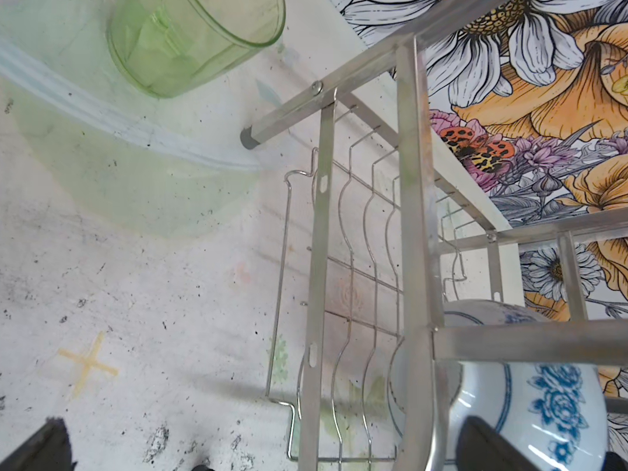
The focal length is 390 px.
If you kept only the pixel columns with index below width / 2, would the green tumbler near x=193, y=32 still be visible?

yes

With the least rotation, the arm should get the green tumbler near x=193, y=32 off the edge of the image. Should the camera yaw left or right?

right

